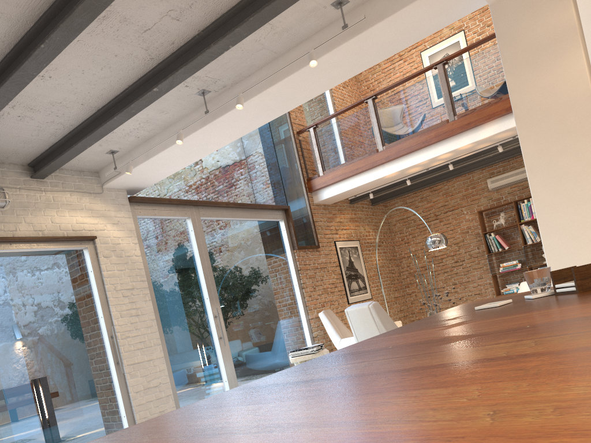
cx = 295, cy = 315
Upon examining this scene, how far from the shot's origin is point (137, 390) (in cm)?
542

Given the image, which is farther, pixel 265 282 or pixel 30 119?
pixel 265 282

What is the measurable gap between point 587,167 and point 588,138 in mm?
171

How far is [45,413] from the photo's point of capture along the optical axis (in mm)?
4723

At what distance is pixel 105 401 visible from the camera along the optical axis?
17.1 ft

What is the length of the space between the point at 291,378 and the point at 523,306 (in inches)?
33.8

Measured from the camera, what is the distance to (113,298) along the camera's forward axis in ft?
17.7

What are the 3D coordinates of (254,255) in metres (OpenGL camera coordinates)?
(-0.61, 0.89, -7.49)

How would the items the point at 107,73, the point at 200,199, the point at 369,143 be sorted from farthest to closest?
the point at 369,143 → the point at 200,199 → the point at 107,73

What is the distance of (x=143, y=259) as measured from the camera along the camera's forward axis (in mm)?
5823

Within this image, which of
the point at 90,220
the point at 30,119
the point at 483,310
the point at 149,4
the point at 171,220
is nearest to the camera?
the point at 483,310

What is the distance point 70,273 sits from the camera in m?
5.16

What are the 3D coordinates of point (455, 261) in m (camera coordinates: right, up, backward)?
(3.32, 1.12, -10.43)

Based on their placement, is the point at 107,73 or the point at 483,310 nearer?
the point at 483,310

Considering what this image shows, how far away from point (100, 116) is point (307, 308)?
4.64 meters

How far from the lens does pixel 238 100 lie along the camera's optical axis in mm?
3988

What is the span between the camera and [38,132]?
4.30m

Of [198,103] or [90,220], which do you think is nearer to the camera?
[198,103]

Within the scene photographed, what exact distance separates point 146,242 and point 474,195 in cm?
687

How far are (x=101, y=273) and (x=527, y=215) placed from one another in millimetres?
7502

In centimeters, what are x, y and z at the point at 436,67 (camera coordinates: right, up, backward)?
(204, 359, -728)

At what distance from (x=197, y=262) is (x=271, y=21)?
356 centimetres

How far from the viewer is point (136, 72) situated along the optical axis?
3716mm
